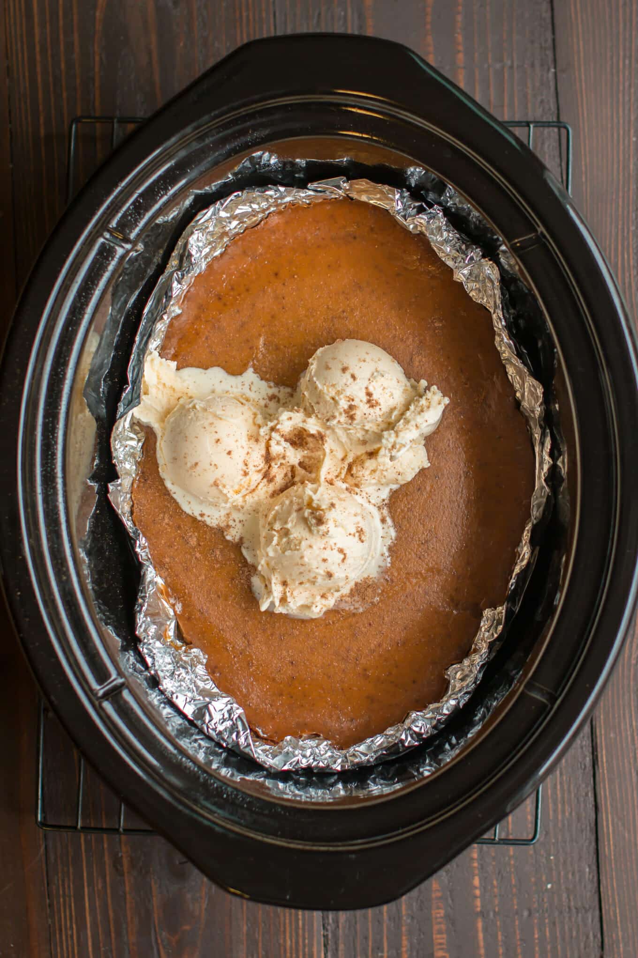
> width of the wire cooling rack @ column 58, row 754?
23.5 cm
> How much does the aluminum foil @ column 128, row 450 measure along its longest side?
26.8 cm
> What would the wire cooling rack @ column 58, row 754 measure tip to tip?
37.3 cm
> I'm curious how wide the vanilla ice cream scoop @ column 316, row 549 is.
6.4 cm
> I'd like to know the distance between the melting ice cream @ column 295, row 463 and the wire cooling rack @ column 58, row 754.
17.7 cm
> Let me know the depth of the vanilla ice cream scoop @ column 316, row 549.
35.4 cm
> How wide is the melting ice cream @ column 295, row 463 where the fingers would close on it?
11.7 cm
> Teleop here, how wide is the aluminum foil @ column 128, row 450 so I can set the jaws?
18.6 cm
